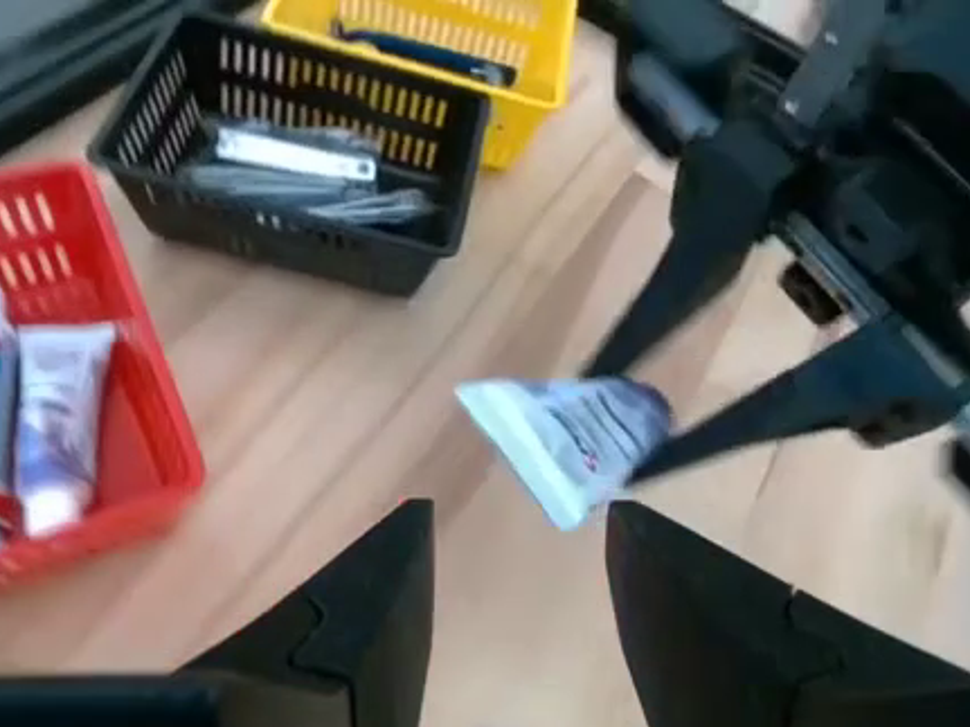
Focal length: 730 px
> Someone wants to drag the black basket seen at (230, 70) to the small white tube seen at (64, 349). Do they drag it right or left in the picture? Format: JSON
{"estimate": "left"}
> How does the yellow basket seen at (509, 43) compare with the small white tube in distance from the camera? Answer farther or closer. Format: JSON
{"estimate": "farther"}
> If someone slid the small white tube over to the black basket seen at (230, 70), would it travel up or down in the frame? Format: JSON
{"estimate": "up"}
> Moving the yellow basket seen at (509, 43) toward the small white tube: is that a move to the left or to the right in this view? Format: JSON
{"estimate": "left"}
> Starting at the yellow basket seen at (509, 43) in the picture, would you move down or up to reach the small white tube? Format: JSON
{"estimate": "down"}
> After the gripper moves 60 cm in its pointing direction, are the fingertips short of the point level with the black basket seen at (230, 70)? Format: JSON
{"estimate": false}
